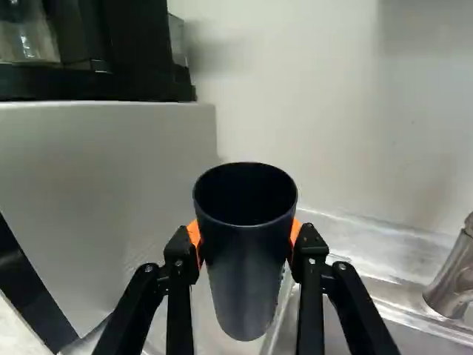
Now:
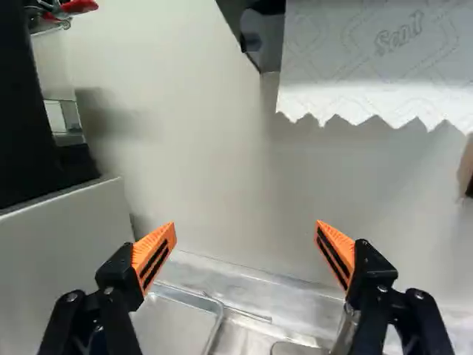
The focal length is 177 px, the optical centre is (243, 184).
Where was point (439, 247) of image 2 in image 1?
out of view
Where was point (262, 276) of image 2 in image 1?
[345, 215]
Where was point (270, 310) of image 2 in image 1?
[351, 251]
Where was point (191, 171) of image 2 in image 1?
[280, 102]
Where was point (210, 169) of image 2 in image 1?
[303, 97]
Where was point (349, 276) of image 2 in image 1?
on the gripper
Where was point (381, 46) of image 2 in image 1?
out of view
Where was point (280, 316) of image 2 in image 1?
[362, 258]
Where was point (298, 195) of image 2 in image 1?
[408, 119]
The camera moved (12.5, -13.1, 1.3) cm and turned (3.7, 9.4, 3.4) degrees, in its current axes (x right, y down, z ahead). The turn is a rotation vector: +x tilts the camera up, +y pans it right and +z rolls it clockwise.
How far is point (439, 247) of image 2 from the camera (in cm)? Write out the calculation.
In image 1: out of view, so can't triangulate
Estimated depth ≈ 30.7 cm
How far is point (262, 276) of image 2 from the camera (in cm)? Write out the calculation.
In image 1: (345, 215)
Lens distortion: small
Corrected for the turn = (345, 215) rotated by (-3.7, -9.4, -3.4) degrees = (312, 219)
Disparity in y = 219 - 276 = -57 px
Pixels from centre = 219 - 184 = 35 px
Depth = (focal length * move down - pixels from centre * move ahead) / disparity = (177 * (-13.1) - 35 * 1.3) / (-57) = (-2318.7 - 45.5) / (-57) = -2364.2 / (-57) = 41.5 cm
